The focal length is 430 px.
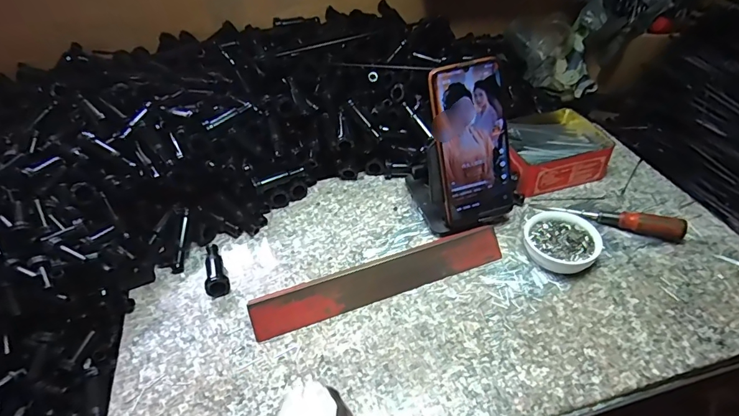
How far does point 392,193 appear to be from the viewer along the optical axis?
552mm

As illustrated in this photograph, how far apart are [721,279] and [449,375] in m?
0.29

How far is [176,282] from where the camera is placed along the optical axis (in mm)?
464

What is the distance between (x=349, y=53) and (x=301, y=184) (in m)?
0.22

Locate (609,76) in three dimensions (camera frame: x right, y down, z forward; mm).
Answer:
(391, -214, 702)

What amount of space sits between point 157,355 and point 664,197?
58.3 cm

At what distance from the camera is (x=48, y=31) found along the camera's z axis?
2.053ft

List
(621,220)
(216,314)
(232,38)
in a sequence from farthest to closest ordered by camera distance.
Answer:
1. (232,38)
2. (621,220)
3. (216,314)

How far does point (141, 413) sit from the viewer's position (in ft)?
1.18

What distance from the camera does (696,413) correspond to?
0.71m

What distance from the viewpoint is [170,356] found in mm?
397

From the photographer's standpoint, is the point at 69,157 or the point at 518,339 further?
the point at 69,157

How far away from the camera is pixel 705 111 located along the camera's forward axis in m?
0.58

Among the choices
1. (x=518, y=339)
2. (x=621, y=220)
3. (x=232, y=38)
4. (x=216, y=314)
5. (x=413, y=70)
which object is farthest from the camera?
(x=232, y=38)

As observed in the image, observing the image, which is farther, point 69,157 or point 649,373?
point 69,157

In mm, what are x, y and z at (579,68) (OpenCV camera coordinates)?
(374, -249, 768)

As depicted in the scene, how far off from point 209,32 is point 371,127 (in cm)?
31.5

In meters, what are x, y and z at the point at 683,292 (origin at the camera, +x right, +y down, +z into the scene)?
(0.305, 0.082, 0.418)

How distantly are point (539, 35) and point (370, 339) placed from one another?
640 millimetres

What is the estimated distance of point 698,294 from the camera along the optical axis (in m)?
0.42

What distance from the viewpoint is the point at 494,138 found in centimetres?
45.8

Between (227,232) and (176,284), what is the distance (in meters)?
0.08
